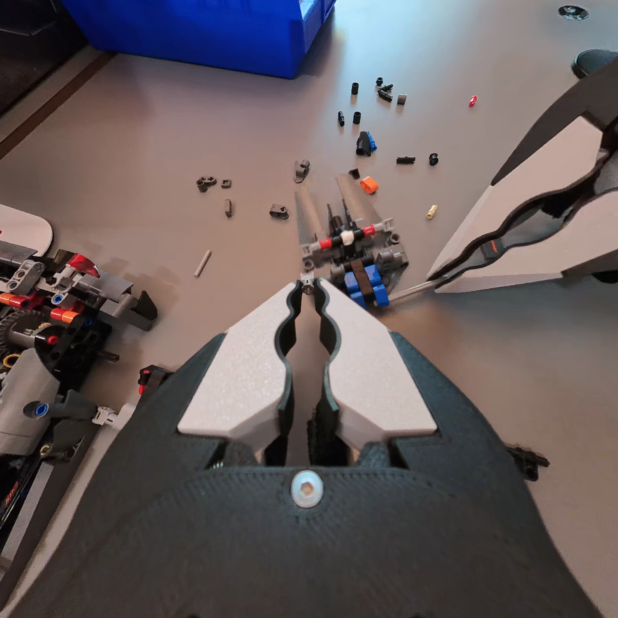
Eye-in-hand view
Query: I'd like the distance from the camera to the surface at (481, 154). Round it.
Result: 0.24 m
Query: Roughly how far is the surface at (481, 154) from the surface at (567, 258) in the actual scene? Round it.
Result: 0.17 m
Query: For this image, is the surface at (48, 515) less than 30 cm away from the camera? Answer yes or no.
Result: yes
